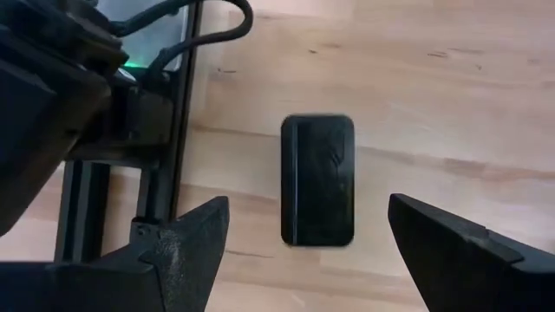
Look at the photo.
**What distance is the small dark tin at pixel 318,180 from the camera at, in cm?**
12.0 cm

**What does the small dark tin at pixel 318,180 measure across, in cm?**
3.1 cm

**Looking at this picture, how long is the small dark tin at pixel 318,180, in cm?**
5.6 cm

